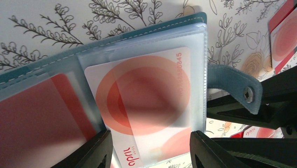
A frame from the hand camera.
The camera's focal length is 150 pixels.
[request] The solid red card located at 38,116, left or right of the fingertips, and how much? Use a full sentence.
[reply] The off-center distance of the solid red card located at 38,116 from the gripper centerline is 55 mm to the left.
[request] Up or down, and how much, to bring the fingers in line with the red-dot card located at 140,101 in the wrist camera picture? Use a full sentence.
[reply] In the wrist camera image, the vertical offset of the red-dot card located at 140,101 from the gripper's pointing line is 26 mm up.
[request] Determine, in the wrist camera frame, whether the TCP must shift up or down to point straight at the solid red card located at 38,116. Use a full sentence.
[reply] Judging by the wrist camera, the tool tip reaches alignment with the solid red card located at 38,116 by moving up.
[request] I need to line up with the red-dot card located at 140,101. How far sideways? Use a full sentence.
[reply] Compared with the fingertips, the red-dot card located at 140,101 sits off to the side by 7 mm to the left.
